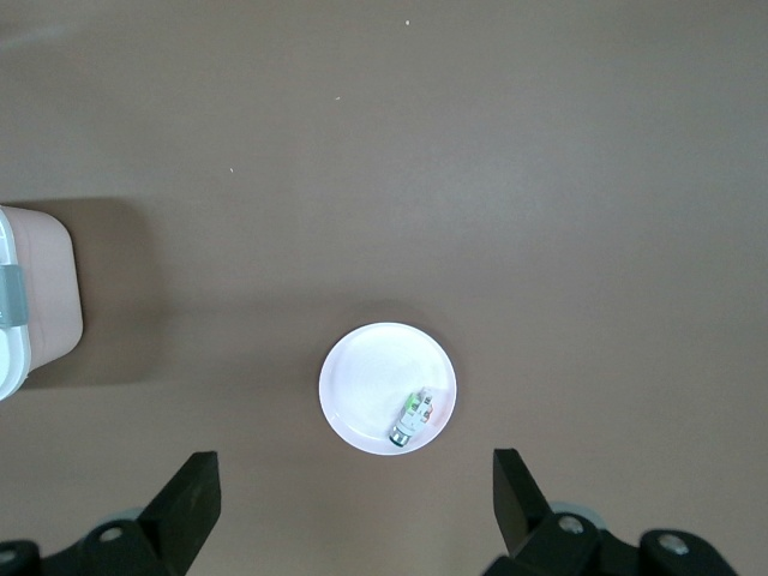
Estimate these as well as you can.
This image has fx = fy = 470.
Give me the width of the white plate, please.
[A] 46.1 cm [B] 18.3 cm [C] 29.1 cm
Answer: [B]
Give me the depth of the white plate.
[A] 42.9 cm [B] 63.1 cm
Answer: [B]
